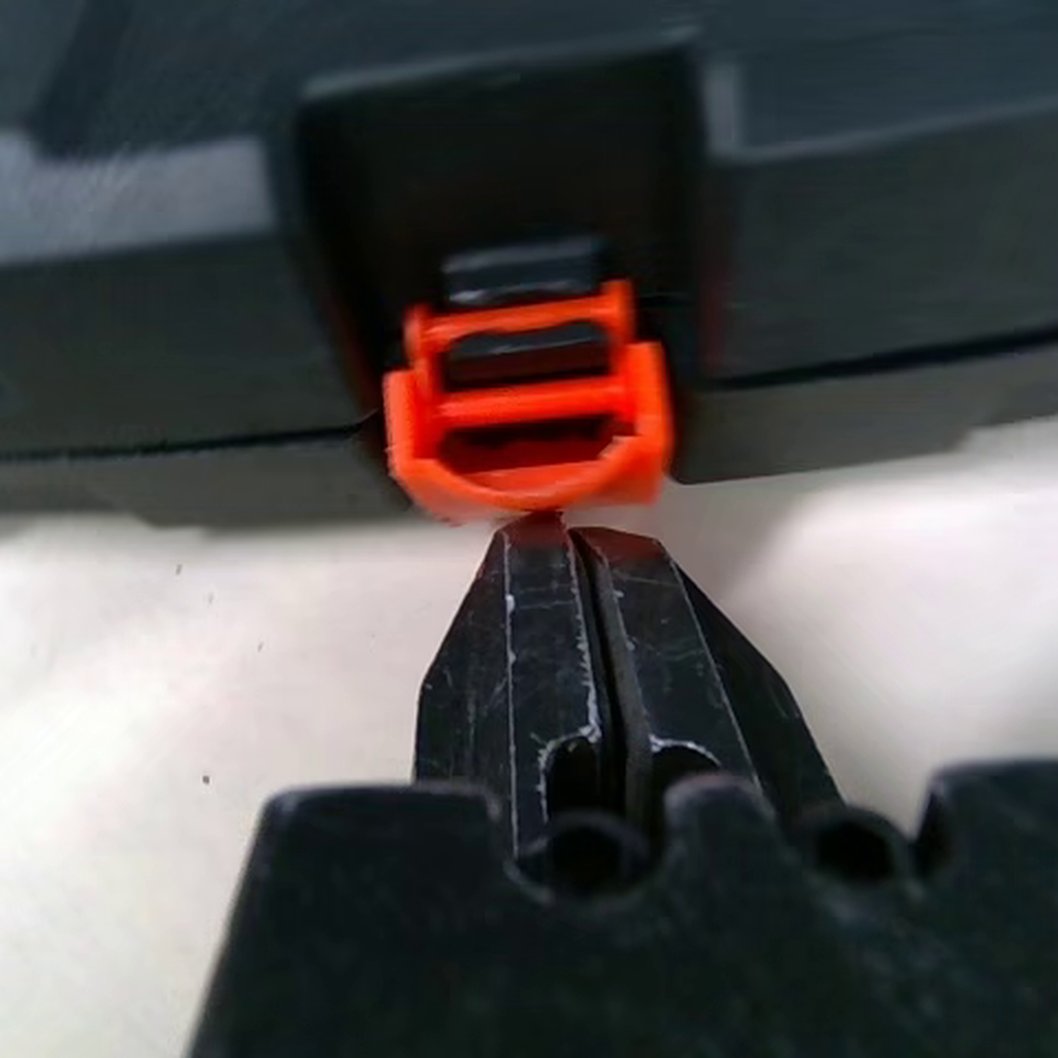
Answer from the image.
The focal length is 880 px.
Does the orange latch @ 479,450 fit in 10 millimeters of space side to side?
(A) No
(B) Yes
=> A
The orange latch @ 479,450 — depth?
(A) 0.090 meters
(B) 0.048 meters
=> A
